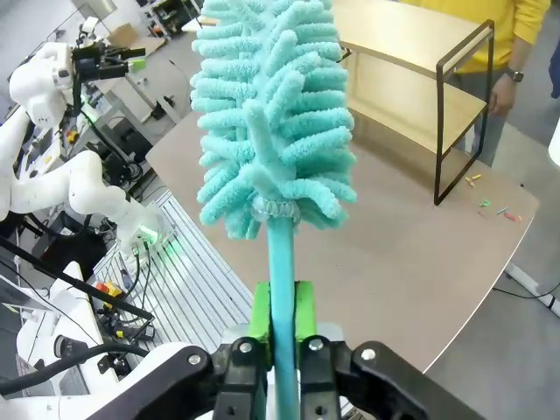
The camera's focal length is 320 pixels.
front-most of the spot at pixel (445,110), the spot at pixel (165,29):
The spot at pixel (445,110).
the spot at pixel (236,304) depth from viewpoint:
868 millimetres.
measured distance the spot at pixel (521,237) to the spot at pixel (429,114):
331 millimetres.
